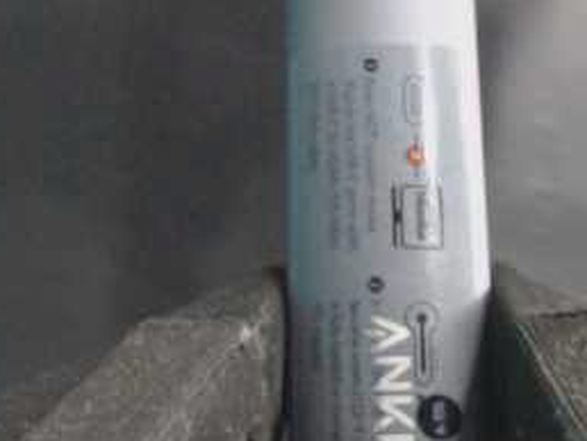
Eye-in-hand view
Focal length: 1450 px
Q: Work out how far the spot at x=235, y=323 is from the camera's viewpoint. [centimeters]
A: 12.7
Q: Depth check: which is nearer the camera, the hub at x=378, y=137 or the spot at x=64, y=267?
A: hub at x=378, y=137
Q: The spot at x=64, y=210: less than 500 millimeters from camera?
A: Yep.
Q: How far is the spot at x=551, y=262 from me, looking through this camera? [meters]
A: 0.231
